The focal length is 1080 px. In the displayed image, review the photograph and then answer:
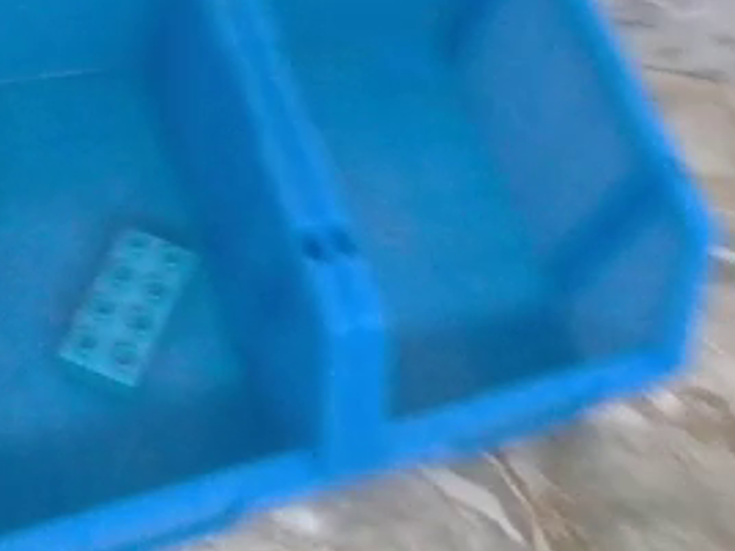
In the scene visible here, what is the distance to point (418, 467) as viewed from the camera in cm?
45.7

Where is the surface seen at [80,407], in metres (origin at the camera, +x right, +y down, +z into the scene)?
(-0.113, 0.052, 0.428)

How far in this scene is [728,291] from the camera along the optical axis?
54.0cm

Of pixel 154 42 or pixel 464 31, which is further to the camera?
pixel 464 31

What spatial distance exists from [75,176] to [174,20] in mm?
84

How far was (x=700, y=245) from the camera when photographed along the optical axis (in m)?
0.408

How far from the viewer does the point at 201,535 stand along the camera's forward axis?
0.390m

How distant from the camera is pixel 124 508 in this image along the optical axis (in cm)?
36.5

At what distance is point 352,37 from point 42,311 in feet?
0.676

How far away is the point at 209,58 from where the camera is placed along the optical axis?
0.408 m

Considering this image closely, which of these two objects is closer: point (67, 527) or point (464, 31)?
point (67, 527)

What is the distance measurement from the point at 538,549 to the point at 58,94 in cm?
29.0

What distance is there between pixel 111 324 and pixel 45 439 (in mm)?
51

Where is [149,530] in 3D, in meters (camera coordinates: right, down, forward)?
(-0.073, 0.086, 0.366)

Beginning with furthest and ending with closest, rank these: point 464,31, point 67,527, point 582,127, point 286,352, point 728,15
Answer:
1. point 728,15
2. point 464,31
3. point 582,127
4. point 286,352
5. point 67,527

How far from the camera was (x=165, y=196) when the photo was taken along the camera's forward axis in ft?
1.558

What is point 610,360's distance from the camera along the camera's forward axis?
0.437m

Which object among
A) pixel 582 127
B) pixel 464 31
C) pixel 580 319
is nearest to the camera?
pixel 582 127

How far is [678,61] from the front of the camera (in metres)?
0.611

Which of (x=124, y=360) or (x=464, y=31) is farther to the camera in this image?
(x=464, y=31)

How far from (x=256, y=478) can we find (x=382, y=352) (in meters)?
0.065

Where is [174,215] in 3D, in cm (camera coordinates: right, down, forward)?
(-8.4, -2.6, 47.2)

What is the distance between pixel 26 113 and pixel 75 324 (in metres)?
0.110
